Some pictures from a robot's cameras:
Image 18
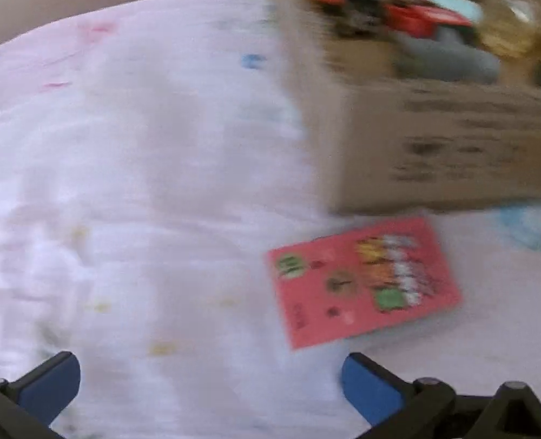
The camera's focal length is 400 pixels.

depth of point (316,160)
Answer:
Approximately 19.3 cm.
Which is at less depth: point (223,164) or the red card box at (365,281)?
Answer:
Pretty sure it's the red card box at (365,281).
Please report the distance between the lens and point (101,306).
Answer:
16.0 cm, roughly.
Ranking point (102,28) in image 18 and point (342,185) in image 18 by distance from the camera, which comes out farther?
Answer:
Probably point (102,28) in image 18.
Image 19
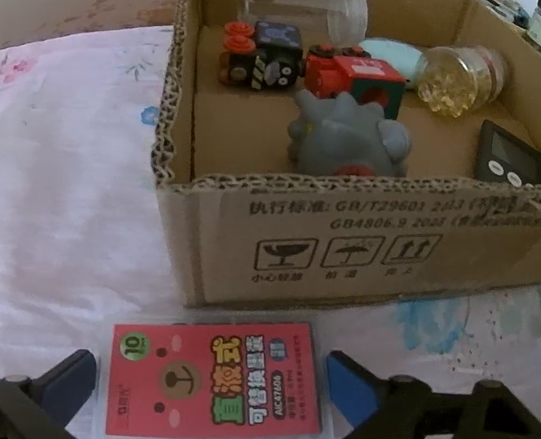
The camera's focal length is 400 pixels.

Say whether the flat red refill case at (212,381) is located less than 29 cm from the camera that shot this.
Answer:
yes
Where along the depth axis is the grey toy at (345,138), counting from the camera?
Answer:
Roughly 13.1 cm.
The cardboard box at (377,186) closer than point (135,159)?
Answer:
yes
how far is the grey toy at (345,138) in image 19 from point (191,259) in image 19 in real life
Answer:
roughly 6.5 cm
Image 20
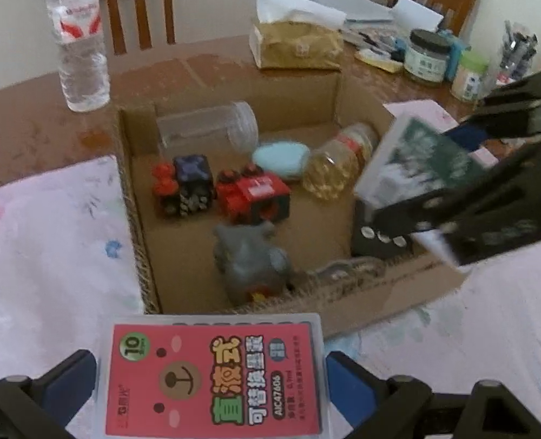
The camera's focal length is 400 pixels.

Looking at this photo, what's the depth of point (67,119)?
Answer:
46.0 cm, roughly.
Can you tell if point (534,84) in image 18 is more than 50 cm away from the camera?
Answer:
no
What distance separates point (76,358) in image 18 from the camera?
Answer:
11.8 cm, roughly.
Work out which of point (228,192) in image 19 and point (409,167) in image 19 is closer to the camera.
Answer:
Point (228,192) in image 19 is in front.
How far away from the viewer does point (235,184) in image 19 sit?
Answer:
The camera is 10.7 cm from point (235,184) in image 19.
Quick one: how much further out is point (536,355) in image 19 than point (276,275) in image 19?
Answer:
Estimated 2.5 cm.
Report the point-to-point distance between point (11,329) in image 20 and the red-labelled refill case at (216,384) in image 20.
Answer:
Somewhere around 21.4 cm.
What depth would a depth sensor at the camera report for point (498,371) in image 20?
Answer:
27.0 cm or so.
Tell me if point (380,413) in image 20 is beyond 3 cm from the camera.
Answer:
yes
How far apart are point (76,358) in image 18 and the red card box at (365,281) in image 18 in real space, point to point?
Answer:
Around 11.4 cm, point to point.
